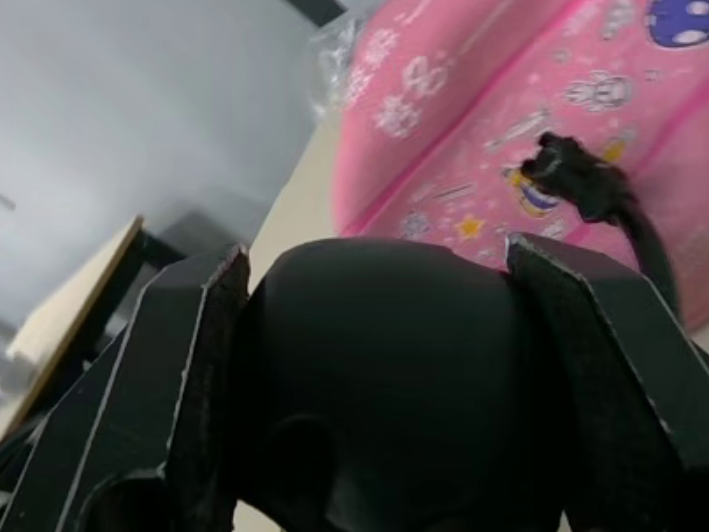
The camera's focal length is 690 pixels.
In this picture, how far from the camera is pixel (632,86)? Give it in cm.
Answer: ~20 centimetres
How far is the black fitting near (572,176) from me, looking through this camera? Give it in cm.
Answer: ~19 centimetres
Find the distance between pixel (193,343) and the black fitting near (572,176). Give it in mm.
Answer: ~150 millimetres
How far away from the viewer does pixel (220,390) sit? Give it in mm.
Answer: ~74 millimetres
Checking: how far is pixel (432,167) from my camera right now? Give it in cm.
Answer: ~24 centimetres
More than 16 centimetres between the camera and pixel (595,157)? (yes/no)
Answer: yes
